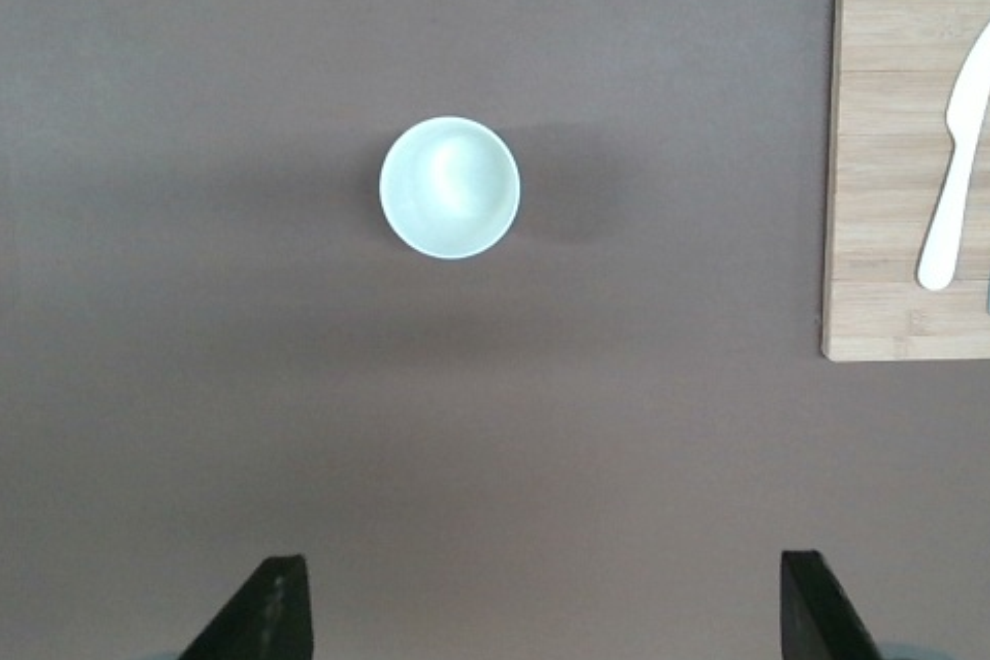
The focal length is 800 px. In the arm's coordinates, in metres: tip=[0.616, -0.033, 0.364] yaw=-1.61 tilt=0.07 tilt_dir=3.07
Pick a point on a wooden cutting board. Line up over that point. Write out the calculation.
Wooden cutting board: pixel (881, 170)
Going straight down, the gripper lands at: (575, 262)
Error right in the picture ≈ 0.192 m
Error up in the picture ≈ 0.059 m
Picture right, in the arm's axes = (cos(yaw), sin(yaw)) = (cos(-1.61), sin(-1.61)) = (-0.039, -0.999)
Picture up, in the arm's axes = (-sin(yaw), cos(yaw)) = (0.999, -0.039)
Move = error right × picture right + error up × picture up = 0.192 × (-0.039, -0.999) + 0.059 × (0.999, -0.039) = (0.051, -0.194) m
New position = tip + move = (0.616, -0.033) + (0.051, -0.194) = (0.667, -0.227) m
Length of the move = √(0.051² + (-0.194)²) = 0.201 m
Lined up before the move (within 0.02 m)? 0.201 ≥ 0.02, so no
